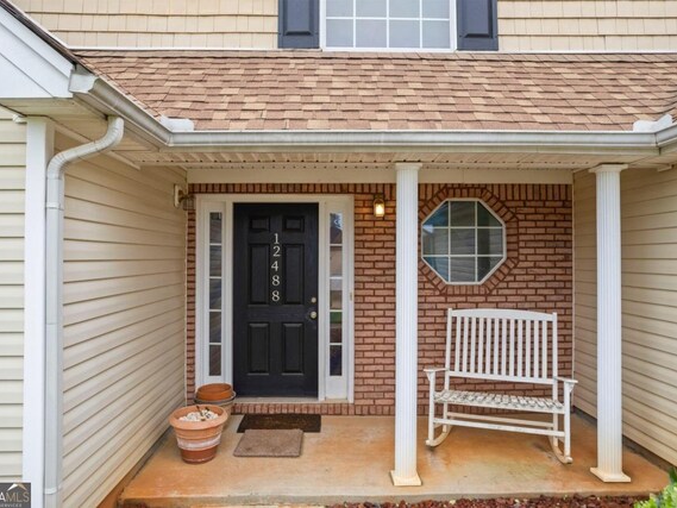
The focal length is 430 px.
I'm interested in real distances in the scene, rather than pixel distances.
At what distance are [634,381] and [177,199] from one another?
439 centimetres

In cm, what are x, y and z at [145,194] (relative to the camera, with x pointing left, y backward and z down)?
(156, -347, -48)

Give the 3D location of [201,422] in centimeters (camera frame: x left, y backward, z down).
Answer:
(108, -339, 134)

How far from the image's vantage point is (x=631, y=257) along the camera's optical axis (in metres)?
3.73

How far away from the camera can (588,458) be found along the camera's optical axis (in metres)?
3.50

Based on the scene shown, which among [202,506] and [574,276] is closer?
[202,506]

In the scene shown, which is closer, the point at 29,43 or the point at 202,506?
the point at 29,43

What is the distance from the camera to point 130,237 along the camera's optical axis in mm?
3184

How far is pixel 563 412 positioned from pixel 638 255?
1474 millimetres

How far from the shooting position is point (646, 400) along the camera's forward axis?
3.54 metres

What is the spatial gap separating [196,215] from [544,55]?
3.83 m

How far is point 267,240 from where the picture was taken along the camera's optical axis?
14.8 feet

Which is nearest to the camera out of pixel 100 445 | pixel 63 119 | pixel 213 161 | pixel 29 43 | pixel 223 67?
pixel 29 43

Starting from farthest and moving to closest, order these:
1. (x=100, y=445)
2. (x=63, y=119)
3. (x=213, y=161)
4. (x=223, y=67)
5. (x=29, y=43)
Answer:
(x=223, y=67)
(x=213, y=161)
(x=100, y=445)
(x=63, y=119)
(x=29, y=43)

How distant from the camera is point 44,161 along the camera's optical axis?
86.9 inches

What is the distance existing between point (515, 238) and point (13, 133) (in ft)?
13.6

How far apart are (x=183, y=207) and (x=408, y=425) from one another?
288 centimetres

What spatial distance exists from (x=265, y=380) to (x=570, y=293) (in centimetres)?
327

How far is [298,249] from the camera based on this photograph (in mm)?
4485

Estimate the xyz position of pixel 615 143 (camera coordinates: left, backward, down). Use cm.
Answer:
(-191, -298, -76)

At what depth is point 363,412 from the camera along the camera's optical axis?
4361 mm

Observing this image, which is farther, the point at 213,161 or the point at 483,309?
the point at 483,309

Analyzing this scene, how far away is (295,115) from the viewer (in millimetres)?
3109
